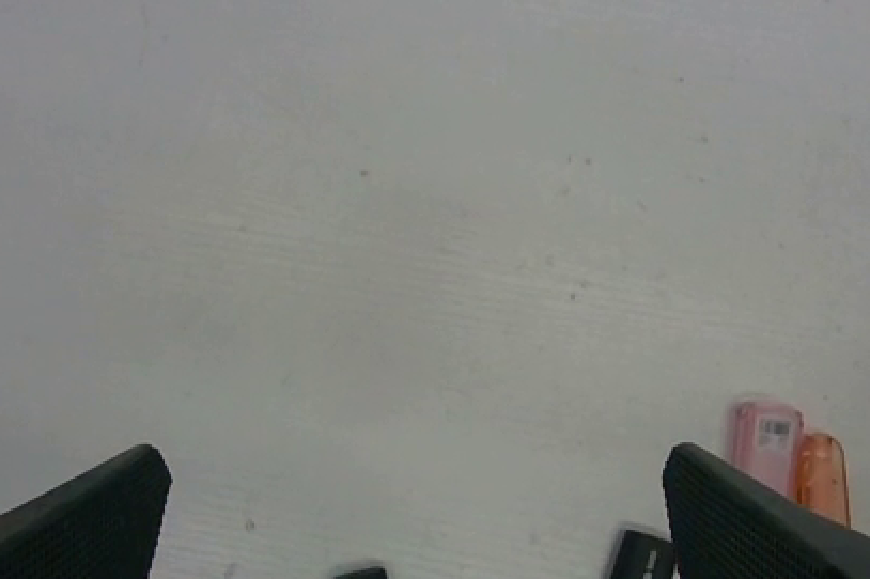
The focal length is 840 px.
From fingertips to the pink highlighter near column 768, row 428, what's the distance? approximately 242 millimeters
